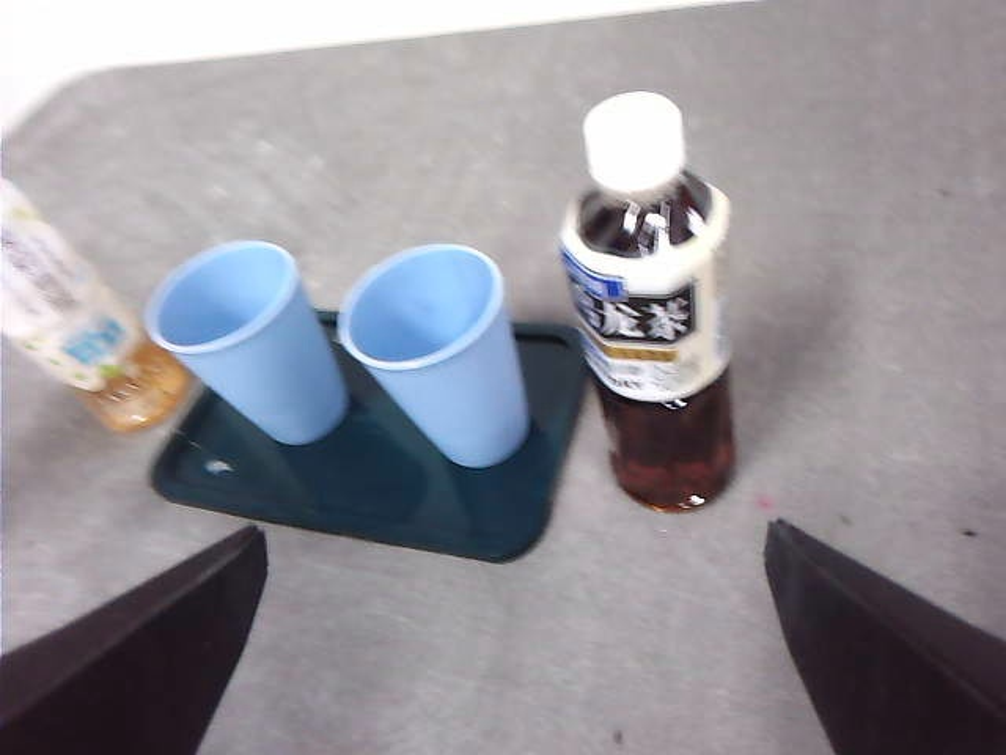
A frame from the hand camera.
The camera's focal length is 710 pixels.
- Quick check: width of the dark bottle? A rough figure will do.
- I'd estimate 53 millimeters.
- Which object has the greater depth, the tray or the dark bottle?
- I'd go with the tray.
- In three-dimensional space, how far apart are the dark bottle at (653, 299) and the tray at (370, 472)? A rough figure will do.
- It comes to 237 millimeters.
